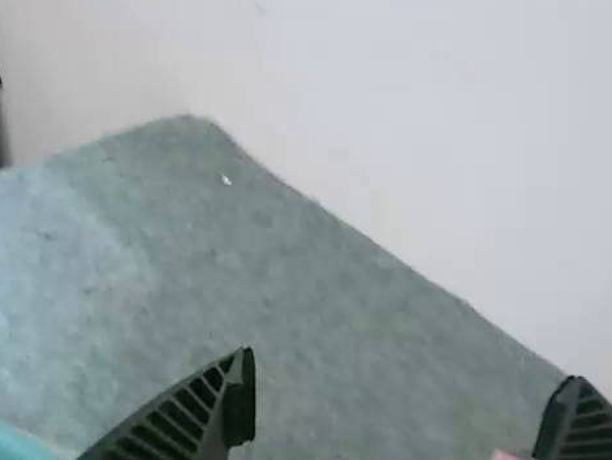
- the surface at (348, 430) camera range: 36 centimetres
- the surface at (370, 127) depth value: 48 centimetres
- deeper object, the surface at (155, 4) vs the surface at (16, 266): the surface at (155, 4)
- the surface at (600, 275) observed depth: 39 centimetres
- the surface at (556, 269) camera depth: 41 centimetres
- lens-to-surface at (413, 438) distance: 36 centimetres
